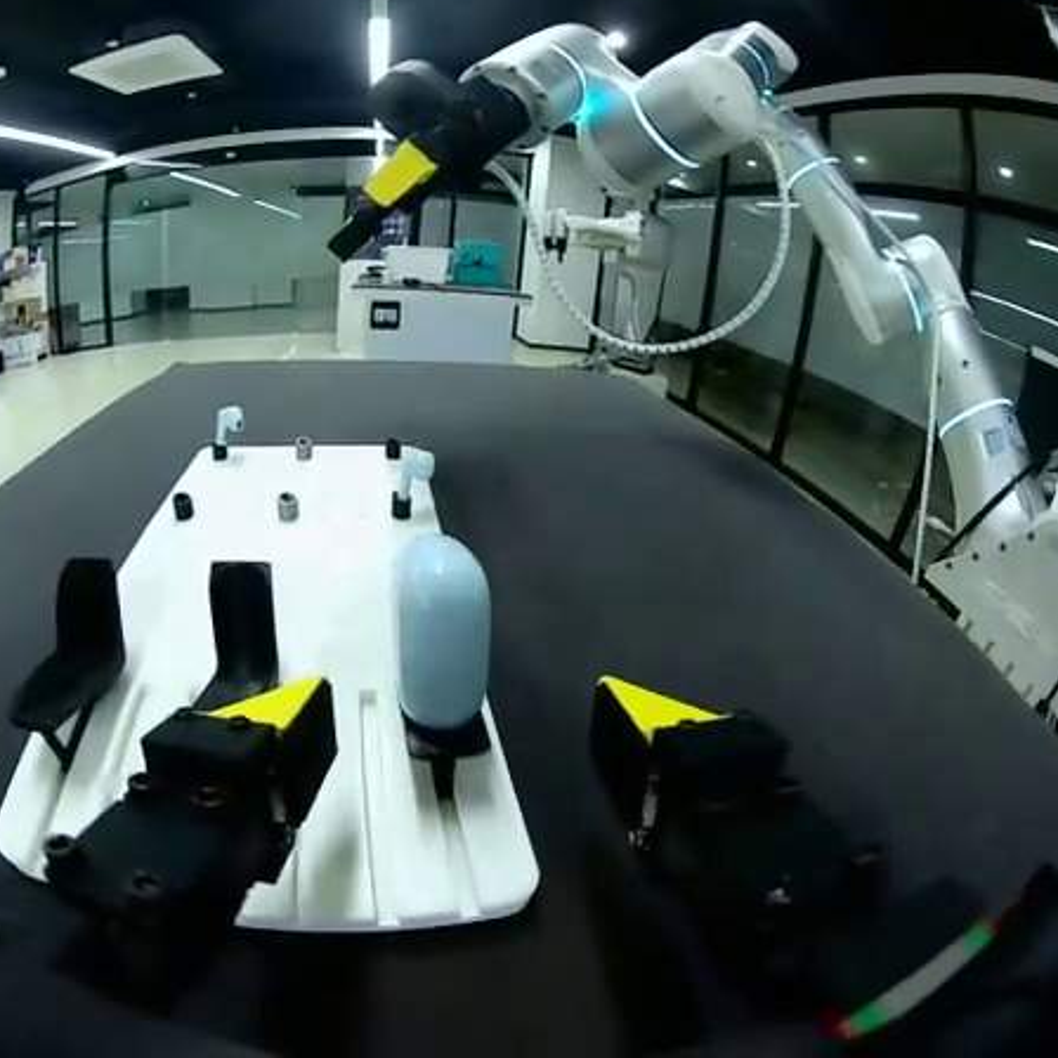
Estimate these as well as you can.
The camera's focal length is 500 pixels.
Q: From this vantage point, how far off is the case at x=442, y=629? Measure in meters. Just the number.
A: 0.105
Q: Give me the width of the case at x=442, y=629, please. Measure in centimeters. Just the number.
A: 2.0
